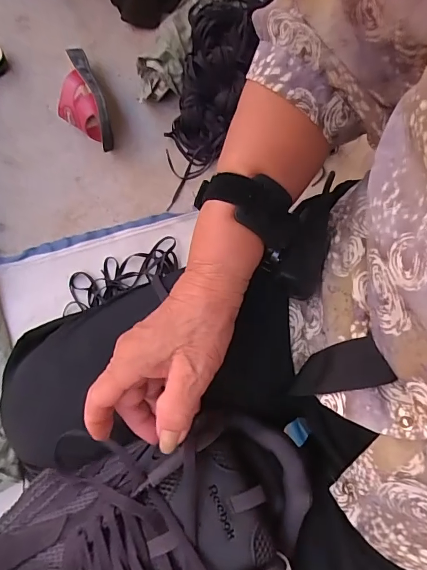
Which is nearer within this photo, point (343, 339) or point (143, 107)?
point (343, 339)

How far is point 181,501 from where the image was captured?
0.274 metres

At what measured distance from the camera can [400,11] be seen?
0.212 meters

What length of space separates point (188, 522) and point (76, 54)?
89.8 centimetres

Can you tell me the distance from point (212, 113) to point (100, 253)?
1.185 ft

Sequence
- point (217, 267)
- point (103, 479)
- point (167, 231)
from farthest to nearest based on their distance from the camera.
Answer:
point (167, 231) → point (103, 479) → point (217, 267)

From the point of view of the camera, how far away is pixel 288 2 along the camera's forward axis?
27.6 cm

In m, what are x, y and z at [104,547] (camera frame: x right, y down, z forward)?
(-0.070, 0.170, 0.273)

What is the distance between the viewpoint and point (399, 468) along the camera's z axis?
0.872ft

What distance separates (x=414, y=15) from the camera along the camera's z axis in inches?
8.24

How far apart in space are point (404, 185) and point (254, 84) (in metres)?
0.129

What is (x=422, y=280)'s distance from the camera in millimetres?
188

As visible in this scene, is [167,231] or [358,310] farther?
[167,231]

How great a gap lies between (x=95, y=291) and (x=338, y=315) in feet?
1.891

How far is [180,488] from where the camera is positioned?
276 millimetres

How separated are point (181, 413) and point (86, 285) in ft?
1.944

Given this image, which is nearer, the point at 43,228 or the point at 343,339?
the point at 343,339

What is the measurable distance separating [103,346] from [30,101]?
2.580 feet

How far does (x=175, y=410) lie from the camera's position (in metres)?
0.247

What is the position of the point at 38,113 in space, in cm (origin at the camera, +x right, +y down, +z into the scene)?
(-37.3, -36.7, 89.7)

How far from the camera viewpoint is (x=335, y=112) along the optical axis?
0.912ft

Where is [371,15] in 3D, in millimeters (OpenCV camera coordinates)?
(89, -151, 236)

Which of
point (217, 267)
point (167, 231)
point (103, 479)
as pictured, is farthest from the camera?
point (167, 231)
